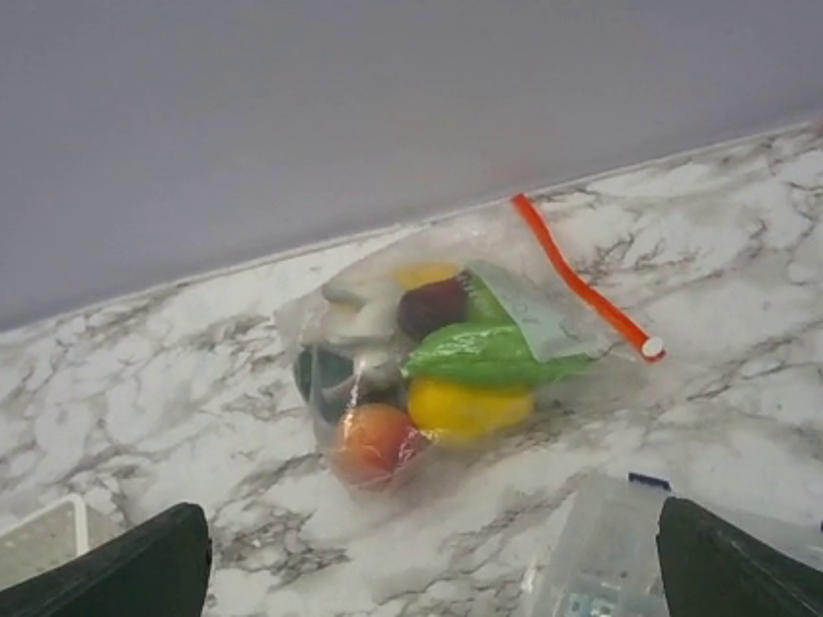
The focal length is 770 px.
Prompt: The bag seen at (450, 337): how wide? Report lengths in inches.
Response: 9.3 in

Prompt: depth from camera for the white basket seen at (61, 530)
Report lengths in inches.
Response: 24.3 in

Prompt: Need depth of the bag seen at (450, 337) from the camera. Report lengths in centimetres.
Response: 54.3 cm

